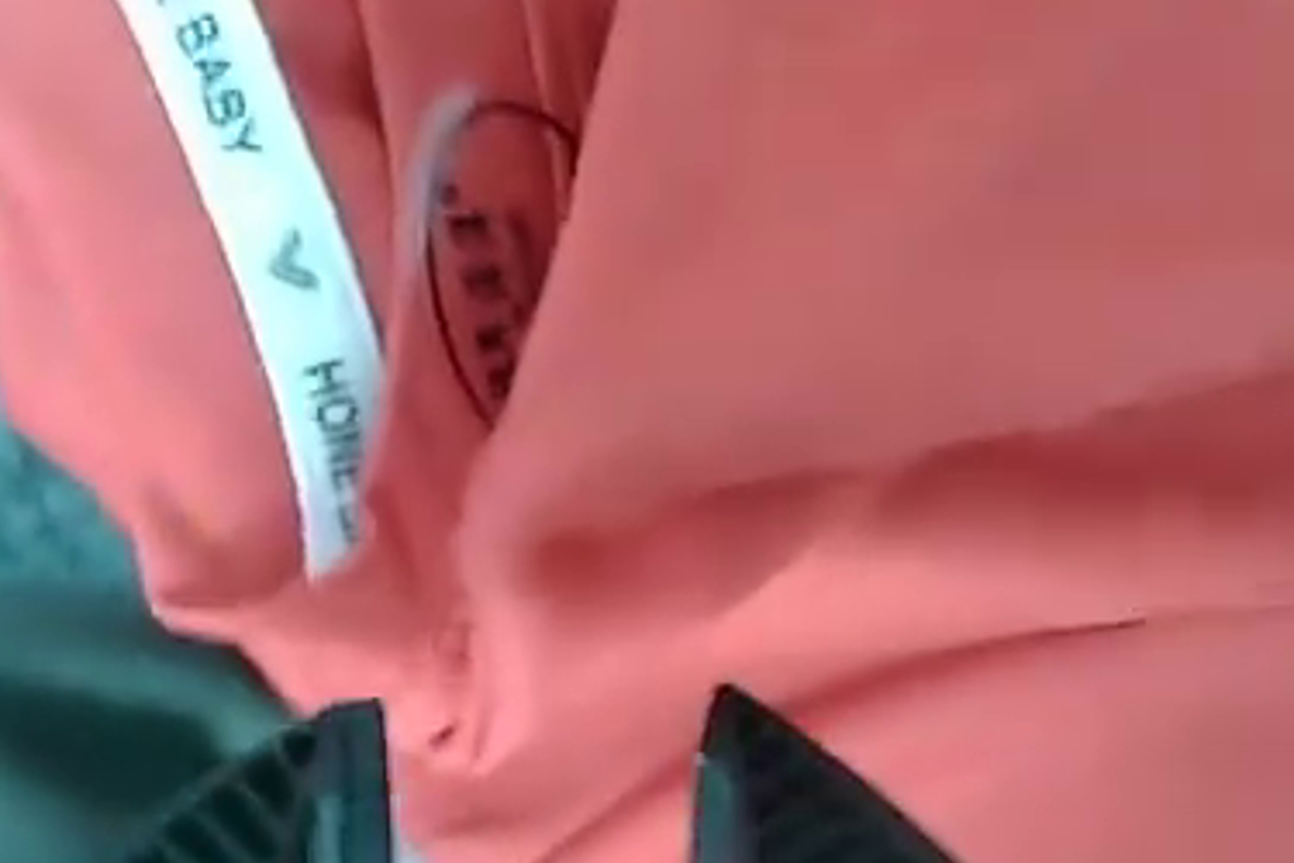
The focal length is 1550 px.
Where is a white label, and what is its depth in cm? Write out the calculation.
Pixel: (226, 170)
Edge pixels: (205, 206), (319, 166)
Size in the image = √((319 - 205)² + (206 - 166)²) = 121 px
True size ≈ 1.0 cm
Depth = focal length × true size / size in the image = 1550 × 1.0 / 121 = 12.8 cm
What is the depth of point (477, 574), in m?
0.14
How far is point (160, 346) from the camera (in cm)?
13.9
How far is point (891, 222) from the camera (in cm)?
14.3
